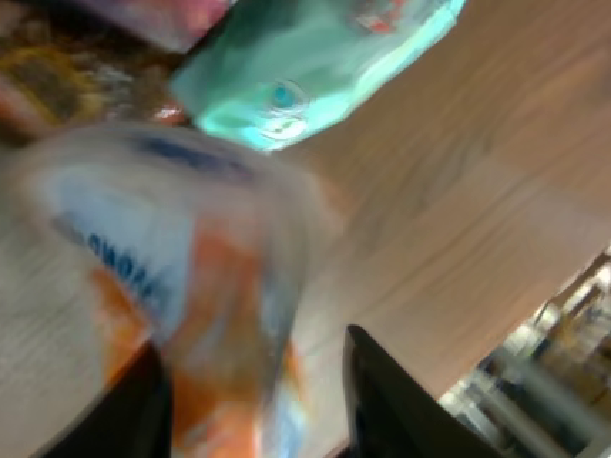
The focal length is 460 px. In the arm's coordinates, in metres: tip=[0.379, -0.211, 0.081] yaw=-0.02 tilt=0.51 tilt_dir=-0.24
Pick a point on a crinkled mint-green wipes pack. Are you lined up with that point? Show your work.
Crinkled mint-green wipes pack: pixel (352, 7)
Spot straight below the gripper: (128, 187)
Error right in the picture ≈ 0.054 m
Error up in the picture ≈ 0.061 m
Picture right, in the arm's axes = (cos(yaw), sin(yaw)) = (cos(-0.02), sin(-0.02)) = (1.000, -0.020)
Picture up, in the arm's axes = (-sin(yaw), cos(yaw)) = (0.020, 1.000)
Move = error right * picture right + error up * picture up = 0.054 * (1.000, -0.020) + 0.061 * (0.020, 1.000) = (0.055, 0.060) m
Target = tip + move = (0.379, -0.211) + (0.055, 0.060) = (0.434, -0.151) m
Length of the move = sqrt(0.055^2 + 0.060^2) = 0.081 m
Lined up (within 0.02 m)? 0.081 >= 0.02, so no
